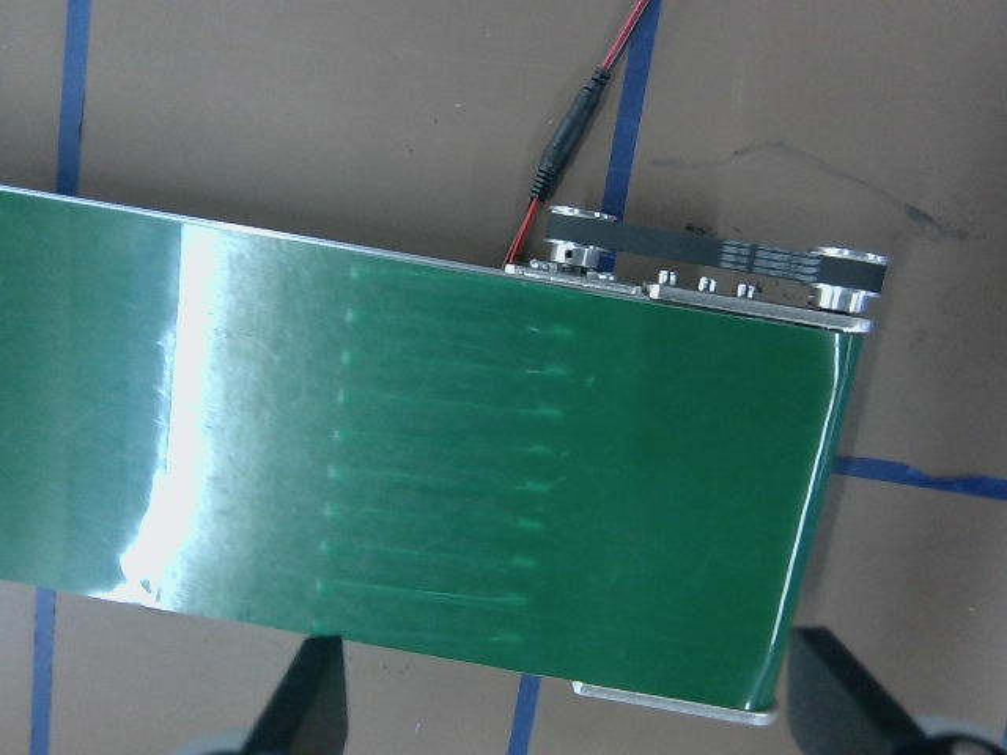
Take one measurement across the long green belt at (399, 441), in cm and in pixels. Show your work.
True size: about 14.5 cm
Opposite edges: (364, 640), (431, 261)
Apparent size = sqrt((431 - 364)^2 + (640 - 261)^2) = 385 px
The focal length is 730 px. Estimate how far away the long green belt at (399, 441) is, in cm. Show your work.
Distance = focal length * true size / apparent size = 730 * 14.5 / 385 = 27.5 cm
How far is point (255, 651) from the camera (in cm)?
35.9
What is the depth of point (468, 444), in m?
0.27
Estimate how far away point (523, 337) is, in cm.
25.9
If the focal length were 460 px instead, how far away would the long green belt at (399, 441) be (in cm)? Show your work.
Distance = focal length * true size / apparent size = 460 * 14.5 / 385 = 17.3 cm
